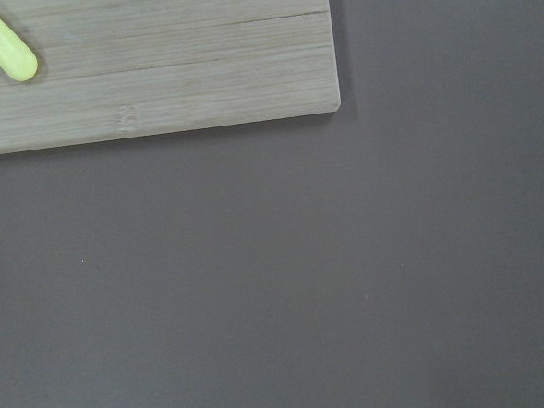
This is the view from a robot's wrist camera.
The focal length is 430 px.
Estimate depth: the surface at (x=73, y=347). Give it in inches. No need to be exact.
The surface at (x=73, y=347) sits about 12 in away.
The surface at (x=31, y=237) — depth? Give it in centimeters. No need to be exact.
Approximately 30 cm.
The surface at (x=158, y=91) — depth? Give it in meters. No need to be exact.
The camera is 0.28 m from the surface at (x=158, y=91).
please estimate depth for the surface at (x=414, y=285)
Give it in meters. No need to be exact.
0.30 m, roughly.
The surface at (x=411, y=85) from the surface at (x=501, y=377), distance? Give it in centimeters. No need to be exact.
Roughly 22 cm.
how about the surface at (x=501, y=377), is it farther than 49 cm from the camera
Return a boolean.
False
